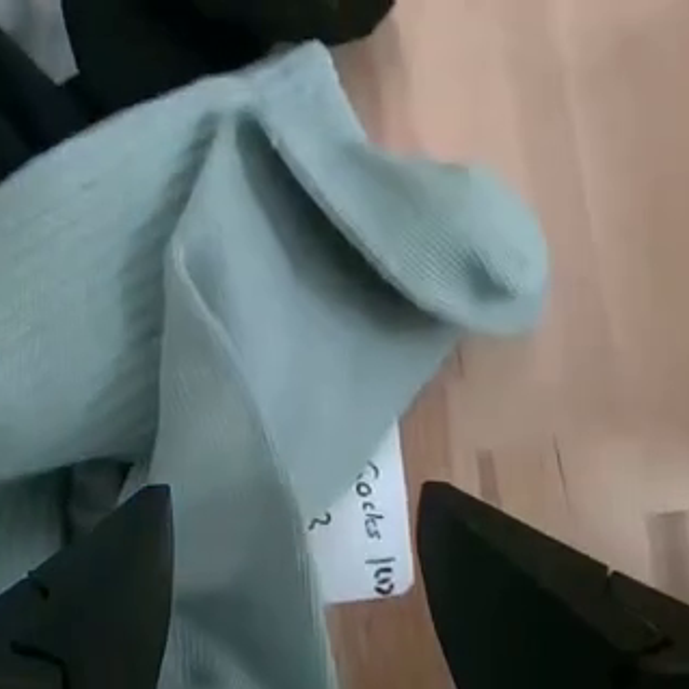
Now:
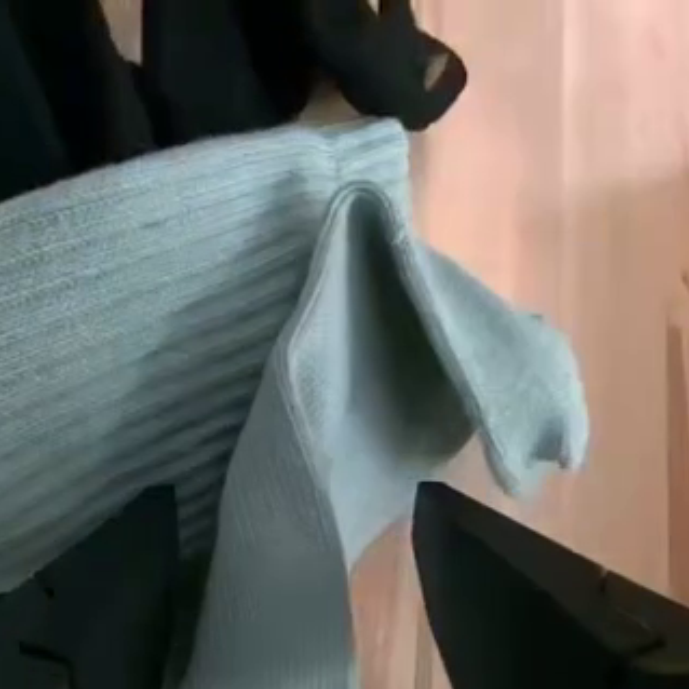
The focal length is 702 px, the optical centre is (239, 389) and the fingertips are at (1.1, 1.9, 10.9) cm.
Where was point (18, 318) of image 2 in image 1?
[8, 275]
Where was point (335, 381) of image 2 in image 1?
[244, 261]
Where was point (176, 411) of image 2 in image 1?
[145, 314]
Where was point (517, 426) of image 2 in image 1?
[428, 268]
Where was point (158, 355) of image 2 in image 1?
[121, 274]
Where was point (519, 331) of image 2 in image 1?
[418, 185]
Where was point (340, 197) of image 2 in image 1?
[224, 120]
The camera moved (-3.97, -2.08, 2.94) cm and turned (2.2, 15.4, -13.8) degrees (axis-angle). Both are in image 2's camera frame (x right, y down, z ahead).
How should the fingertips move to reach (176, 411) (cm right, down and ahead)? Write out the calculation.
Same point in image 1: (145, 314)
Lens distortion: small
With the camera's turn undone = (145, 314) rotated by (-2.2, -15.4, 13.8) degrees = (-37, 291)
Parallax in x = -37 - 176 = -213 px
Pixels from centre = -37 - 239 = -276 px
Depth = (focal length · move right - pixels from centre · move ahead) / parallax = (702 · (-3.97) - (-276) · 2.94) / (-213) = (-2786.94 - (-811.44)) / (-213) = -1975.5 / (-213) = 9.3 cm
Right of the camera = (x - centre x) · depth / focal length = (176 - 239) · 9.3 / 702 = -0.8 cm
Down from the camera = (y - centre y) · depth / focal length = (411 - 389) · 9.3 / 702 = 0.3 cm
From the fingertips = (right, down, depth) - fingertips = (-0.8, 0.3, 9.3) - (1.1, 1.9, 10.9) = (-1.9, -1.6, -1.6) cm
Would the fingertips close on that exact spot? no
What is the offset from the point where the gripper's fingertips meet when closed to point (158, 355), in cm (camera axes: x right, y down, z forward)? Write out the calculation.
Same point in image 1: (121, 274)
Lens distortion: small
With the camera's turn undone = (121, 274) rotated by (-2.2, -15.4, 13.8) degrees = (-53, 243)
Parallax in x = -53 - 158 = -211 px
Pixels from centre = -53 - 239 = -292 px
Depth = (focal length · move right - pixels from centre · move ahead) / parallax = (702 · (-3.97) - (-292) · 2.94) / (-211) = (-2786.94 - (-858.48)) / (-211) = -1928.46 / (-211) = 9.1 cm
Right of the camera = (x - centre x) · depth / focal length = (158 - 239) · 9.1 / 702 = -1.1 cm
Down from the camera = (y - centre y) · depth / focal length = (355 - 389) · 9.1 / 702 = -0.4 cm
From the fingertips = (right, down, depth) - fingertips = (-1.1, -0.4, 9.1) - (1.1, 1.9, 10.9) = (-2.2, -2.3, -1.8) cm
Would the fingertips close on that exact spot? no
